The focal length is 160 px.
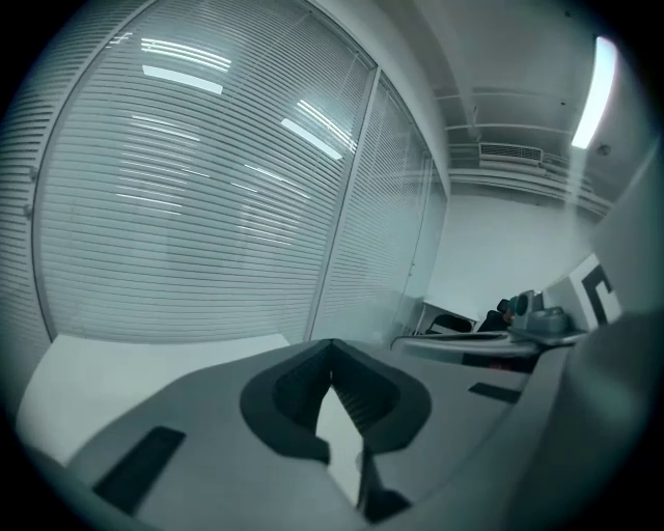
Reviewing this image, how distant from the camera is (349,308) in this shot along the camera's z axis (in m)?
0.906

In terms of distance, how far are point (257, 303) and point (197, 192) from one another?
427 millimetres

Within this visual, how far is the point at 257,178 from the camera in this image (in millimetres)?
455

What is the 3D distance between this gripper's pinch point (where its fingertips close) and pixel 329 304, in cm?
69.2

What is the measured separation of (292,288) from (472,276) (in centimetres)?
239.6

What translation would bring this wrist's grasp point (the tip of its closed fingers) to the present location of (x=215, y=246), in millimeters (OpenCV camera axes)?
(-364, -115, 309)

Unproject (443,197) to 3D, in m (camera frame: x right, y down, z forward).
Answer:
(1.694, -1.018, 1.890)

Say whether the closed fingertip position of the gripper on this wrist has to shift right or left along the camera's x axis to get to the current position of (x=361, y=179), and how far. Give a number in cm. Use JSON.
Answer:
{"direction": "right", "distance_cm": 16.5}

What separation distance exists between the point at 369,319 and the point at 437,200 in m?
1.762

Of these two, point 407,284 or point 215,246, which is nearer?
point 215,246

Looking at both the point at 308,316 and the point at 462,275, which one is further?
the point at 462,275

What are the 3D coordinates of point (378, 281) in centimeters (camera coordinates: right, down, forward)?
(34.3, 11.1, 106.2)

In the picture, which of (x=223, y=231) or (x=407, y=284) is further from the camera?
(x=407, y=284)

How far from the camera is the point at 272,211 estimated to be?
0.517 metres

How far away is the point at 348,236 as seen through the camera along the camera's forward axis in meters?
0.780

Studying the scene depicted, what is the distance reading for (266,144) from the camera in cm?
43.6

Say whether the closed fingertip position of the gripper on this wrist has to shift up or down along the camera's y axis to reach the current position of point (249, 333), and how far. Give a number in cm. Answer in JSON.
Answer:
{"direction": "down", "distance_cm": 21.4}

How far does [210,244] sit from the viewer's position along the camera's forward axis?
406 mm

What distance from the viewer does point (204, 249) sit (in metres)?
0.398

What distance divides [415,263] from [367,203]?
3.327ft

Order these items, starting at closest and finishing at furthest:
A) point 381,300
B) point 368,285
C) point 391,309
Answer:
1. point 368,285
2. point 381,300
3. point 391,309

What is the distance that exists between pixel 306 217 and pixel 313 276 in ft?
0.873

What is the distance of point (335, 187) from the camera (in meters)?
0.668

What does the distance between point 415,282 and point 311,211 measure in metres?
1.530

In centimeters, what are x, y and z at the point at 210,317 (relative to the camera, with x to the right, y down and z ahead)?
(-40.6, 17.7, 43.7)

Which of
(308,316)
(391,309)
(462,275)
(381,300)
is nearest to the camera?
(308,316)

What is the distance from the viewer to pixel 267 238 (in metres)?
0.528
